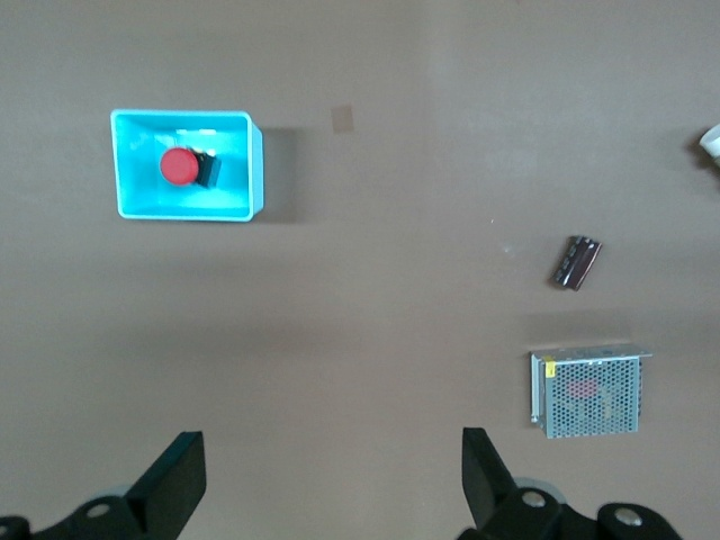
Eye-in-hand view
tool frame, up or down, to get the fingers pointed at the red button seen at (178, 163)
up

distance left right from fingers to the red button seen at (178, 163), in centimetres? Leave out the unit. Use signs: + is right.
-17.7

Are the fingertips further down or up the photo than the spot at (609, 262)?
down

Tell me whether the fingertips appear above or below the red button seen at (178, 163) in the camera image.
below

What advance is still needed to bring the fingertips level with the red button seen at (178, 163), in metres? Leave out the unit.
0.288

